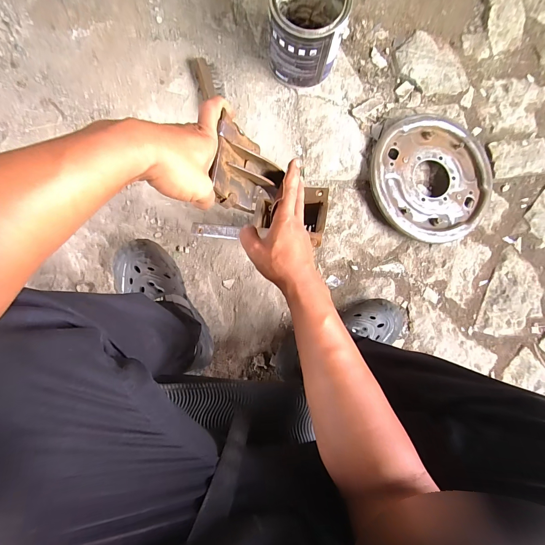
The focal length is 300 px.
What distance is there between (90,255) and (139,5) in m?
0.539

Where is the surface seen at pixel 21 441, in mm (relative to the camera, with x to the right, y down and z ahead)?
(-149, 100, 179)

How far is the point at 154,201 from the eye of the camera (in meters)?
0.638

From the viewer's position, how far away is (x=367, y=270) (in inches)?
27.74

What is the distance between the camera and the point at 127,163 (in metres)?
0.219

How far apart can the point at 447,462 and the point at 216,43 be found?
2.747 feet

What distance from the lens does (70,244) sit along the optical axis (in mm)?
601

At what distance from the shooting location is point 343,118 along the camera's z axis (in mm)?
691

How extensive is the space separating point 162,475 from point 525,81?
1.132m

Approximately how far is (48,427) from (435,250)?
75.9cm

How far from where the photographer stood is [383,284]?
2.291 ft

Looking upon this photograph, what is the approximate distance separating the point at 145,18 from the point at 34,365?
0.760 metres

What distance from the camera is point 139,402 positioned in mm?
252

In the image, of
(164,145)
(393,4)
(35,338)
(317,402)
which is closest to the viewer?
(35,338)

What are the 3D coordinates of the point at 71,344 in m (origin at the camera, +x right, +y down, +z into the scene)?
(-0.144, 0.051, 0.216)

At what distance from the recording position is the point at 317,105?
2.242 feet

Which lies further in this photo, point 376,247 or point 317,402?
point 376,247

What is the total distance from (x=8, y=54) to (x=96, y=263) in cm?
44.6

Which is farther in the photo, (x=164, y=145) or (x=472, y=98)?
(x=472, y=98)

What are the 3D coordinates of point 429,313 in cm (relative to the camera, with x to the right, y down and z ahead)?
(36.5, 9.4, 70.1)

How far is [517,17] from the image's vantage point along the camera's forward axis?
78.0cm

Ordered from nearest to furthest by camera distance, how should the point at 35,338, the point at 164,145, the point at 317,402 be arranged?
1. the point at 35,338
2. the point at 164,145
3. the point at 317,402

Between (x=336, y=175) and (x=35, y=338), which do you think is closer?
(x=35, y=338)
